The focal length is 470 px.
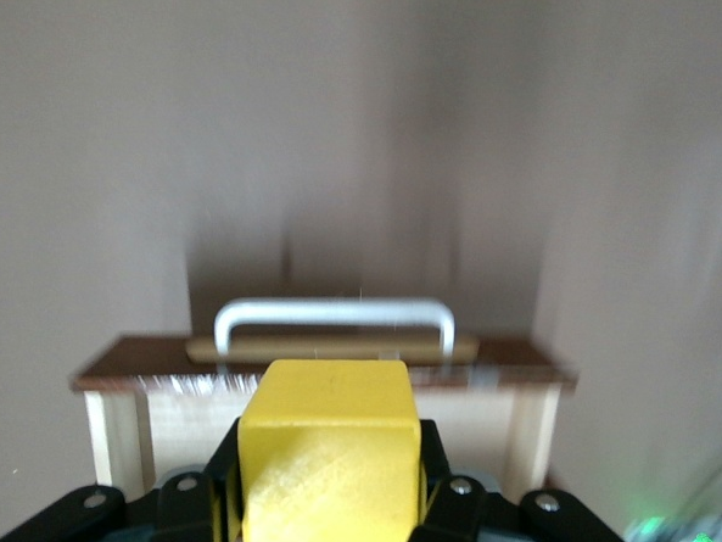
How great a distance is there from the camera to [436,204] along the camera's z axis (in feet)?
1.526

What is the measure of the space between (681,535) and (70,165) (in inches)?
33.64

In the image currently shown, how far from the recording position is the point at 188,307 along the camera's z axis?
475 mm

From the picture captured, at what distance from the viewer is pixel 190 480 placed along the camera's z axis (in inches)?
4.66

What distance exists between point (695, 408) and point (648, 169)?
310 millimetres

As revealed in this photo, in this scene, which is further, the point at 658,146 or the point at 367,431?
the point at 658,146

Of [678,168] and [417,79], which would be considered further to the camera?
[678,168]

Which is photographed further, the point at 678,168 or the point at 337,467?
the point at 678,168

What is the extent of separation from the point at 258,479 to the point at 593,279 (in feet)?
1.531

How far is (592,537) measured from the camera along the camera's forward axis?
9.4 centimetres

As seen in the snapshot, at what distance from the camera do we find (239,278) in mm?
470

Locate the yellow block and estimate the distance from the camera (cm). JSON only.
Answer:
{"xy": [329, 457], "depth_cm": 13.2}

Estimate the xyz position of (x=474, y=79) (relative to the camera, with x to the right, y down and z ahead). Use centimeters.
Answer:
(10.5, -17.7, 43.4)

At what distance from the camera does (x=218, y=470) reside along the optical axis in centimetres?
12.6

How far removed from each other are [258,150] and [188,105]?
0.072 meters

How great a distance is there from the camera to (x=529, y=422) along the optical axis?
36.4 cm

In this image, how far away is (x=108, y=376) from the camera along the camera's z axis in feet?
0.957

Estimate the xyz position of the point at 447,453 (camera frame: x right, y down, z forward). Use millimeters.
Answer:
(75, 158, 405)
